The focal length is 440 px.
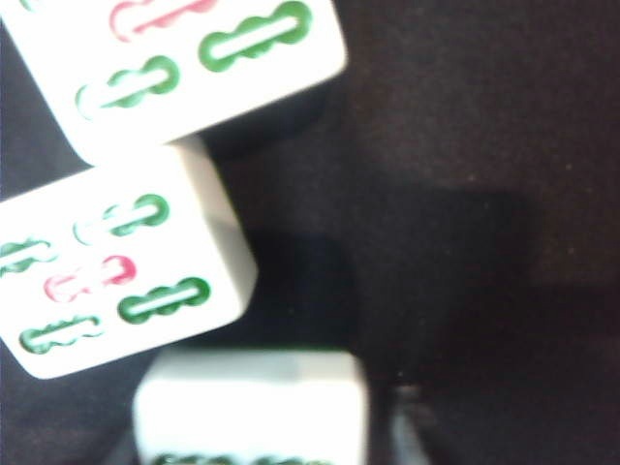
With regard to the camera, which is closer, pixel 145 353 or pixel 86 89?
pixel 86 89

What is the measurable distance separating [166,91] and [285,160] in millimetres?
30

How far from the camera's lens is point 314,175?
92 mm

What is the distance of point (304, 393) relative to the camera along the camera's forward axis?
8.6 centimetres

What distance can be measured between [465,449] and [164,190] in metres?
0.102

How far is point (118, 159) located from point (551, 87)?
8.0 centimetres

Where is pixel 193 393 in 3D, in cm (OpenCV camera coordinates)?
(-2.4, 3.1, 8.6)

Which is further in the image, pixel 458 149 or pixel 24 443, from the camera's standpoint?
pixel 24 443

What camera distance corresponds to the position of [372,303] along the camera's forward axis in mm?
103

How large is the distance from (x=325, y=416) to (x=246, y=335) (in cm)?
3.0

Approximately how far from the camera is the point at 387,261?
0.099m

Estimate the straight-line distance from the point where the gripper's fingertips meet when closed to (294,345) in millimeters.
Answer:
16

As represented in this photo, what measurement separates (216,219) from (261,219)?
1.7cm

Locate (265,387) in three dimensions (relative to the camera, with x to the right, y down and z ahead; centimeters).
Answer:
(-1.0, 3.0, 8.6)

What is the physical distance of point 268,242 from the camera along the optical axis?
0.098m

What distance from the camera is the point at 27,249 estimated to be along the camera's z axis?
0.075 metres

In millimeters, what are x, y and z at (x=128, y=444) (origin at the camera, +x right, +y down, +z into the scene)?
(-37, 41, 85)

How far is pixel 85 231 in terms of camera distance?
74mm

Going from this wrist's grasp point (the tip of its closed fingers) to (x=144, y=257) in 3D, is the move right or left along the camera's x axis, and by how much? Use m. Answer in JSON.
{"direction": "left", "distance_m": 0.020}

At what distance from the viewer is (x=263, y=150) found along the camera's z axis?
9.0cm

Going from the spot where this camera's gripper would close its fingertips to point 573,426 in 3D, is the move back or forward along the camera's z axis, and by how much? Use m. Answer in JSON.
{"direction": "forward", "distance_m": 0.020}

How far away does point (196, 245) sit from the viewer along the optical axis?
74 millimetres

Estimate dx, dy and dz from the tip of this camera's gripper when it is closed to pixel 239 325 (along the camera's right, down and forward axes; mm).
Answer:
(-9, -16, 10)

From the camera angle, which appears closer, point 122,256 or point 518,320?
point 122,256

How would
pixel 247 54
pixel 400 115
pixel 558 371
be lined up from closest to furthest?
pixel 247 54
pixel 400 115
pixel 558 371

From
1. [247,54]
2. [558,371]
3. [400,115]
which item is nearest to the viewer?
[247,54]
